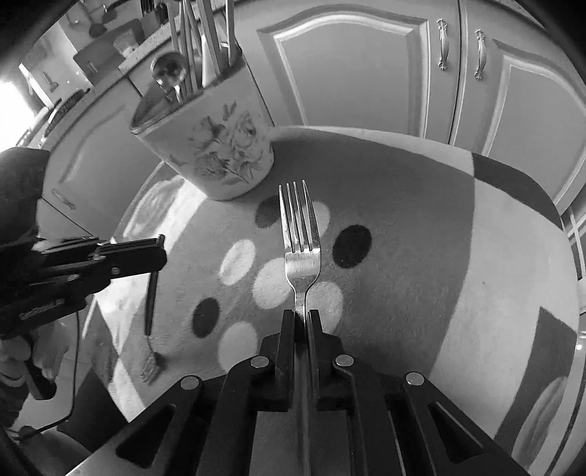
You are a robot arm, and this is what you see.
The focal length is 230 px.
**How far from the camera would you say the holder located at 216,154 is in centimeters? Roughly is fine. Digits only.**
16

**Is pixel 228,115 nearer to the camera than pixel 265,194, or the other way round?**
pixel 228,115

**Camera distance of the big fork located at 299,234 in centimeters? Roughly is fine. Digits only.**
14

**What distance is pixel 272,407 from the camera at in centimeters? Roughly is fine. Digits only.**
7

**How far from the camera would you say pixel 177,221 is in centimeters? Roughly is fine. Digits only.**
23

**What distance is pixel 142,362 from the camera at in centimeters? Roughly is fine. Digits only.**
16

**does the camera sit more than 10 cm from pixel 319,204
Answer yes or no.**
yes

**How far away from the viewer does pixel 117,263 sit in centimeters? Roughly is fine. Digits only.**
10

